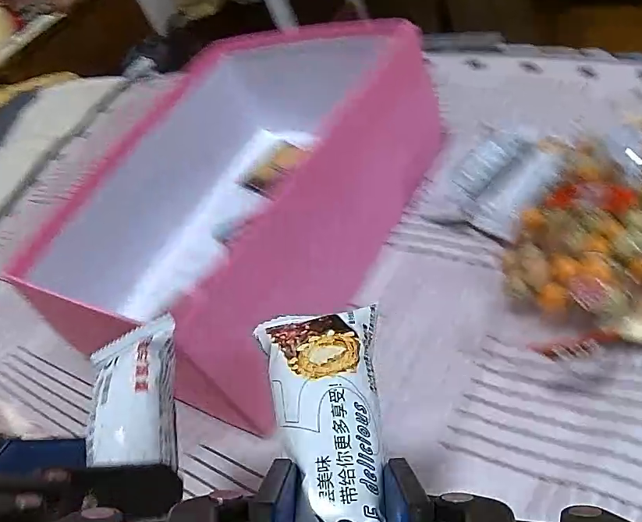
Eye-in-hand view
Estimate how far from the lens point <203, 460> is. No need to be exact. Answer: Its depth is about 320 mm.
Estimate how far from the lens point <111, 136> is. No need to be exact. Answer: 710 mm, roughly.
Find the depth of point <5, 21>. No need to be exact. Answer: Roughly 1193 mm.
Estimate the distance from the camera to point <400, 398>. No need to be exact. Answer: Roughly 306 mm from the viewpoint.
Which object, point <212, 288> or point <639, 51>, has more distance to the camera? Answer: That would be point <639, 51>.
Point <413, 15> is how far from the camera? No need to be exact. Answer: It's 1464 mm away.
